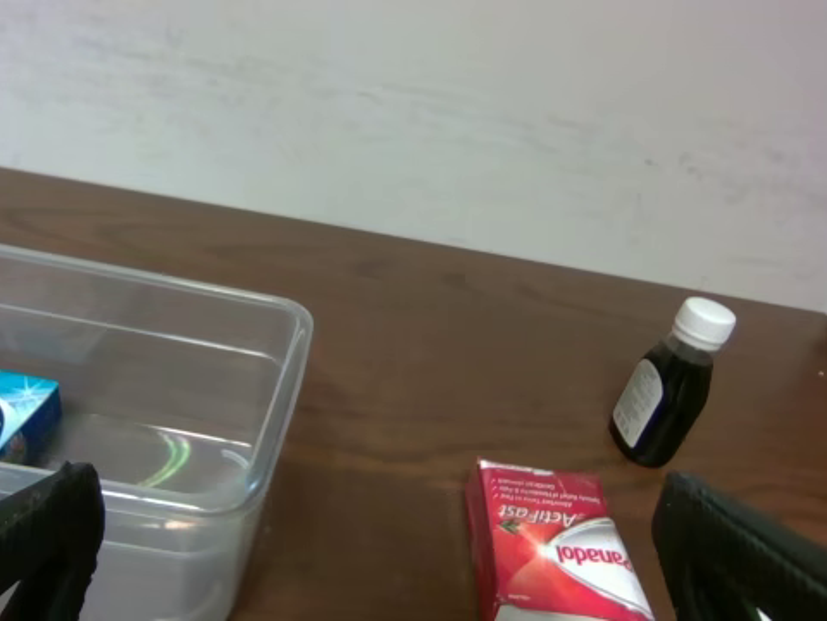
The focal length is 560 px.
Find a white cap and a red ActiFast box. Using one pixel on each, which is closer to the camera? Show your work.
White cap: pixel (705, 318), depth ≈ 32.6 cm
Red ActiFast box: pixel (552, 566), depth ≈ 24.7 cm
Comparison: 24.7 < 32.6
Answer: red ActiFast box
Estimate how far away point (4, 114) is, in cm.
56.0
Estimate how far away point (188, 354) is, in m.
0.290
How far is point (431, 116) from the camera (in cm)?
55.0
